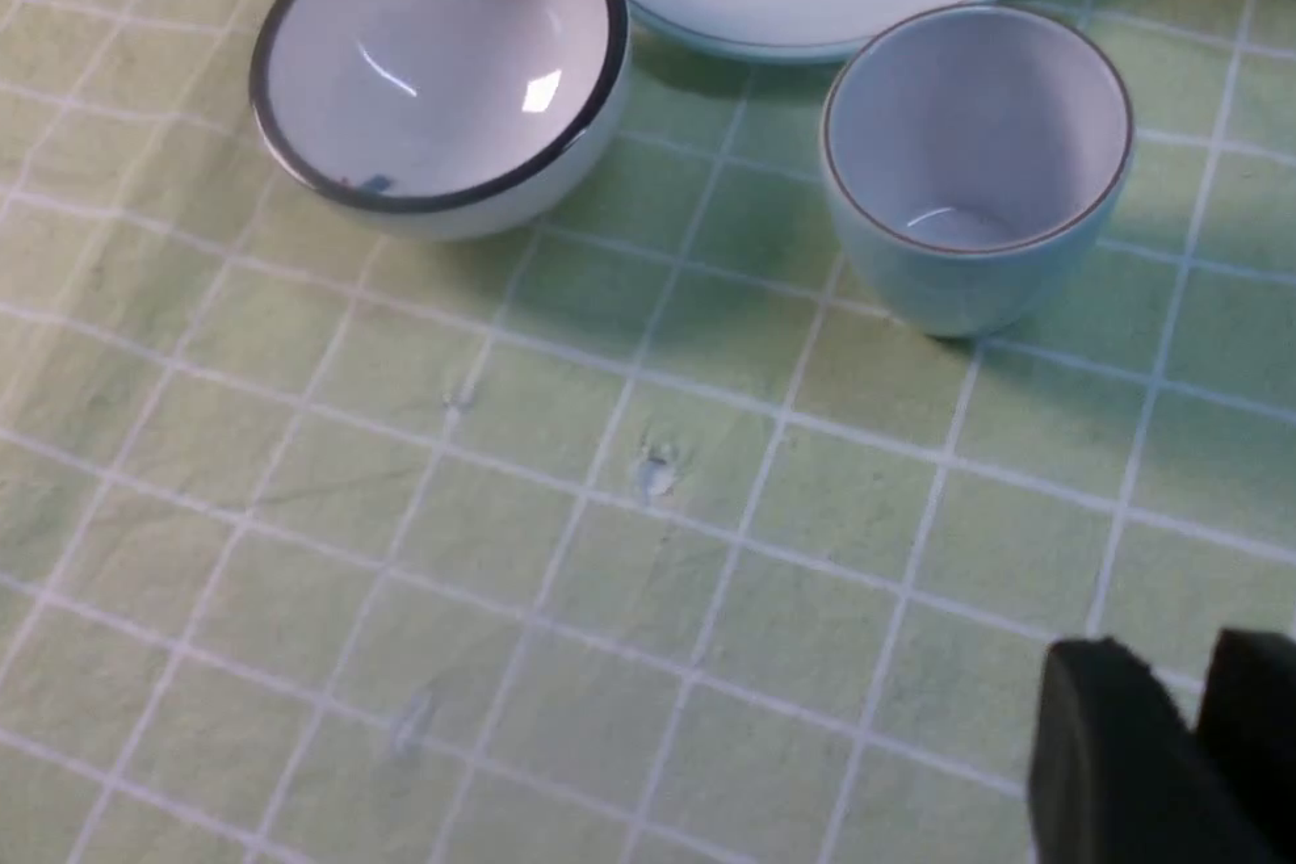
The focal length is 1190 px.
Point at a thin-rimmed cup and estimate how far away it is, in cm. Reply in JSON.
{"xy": [976, 113], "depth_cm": 32.6}
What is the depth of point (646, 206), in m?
0.38
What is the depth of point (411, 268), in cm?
38.3
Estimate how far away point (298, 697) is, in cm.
33.5
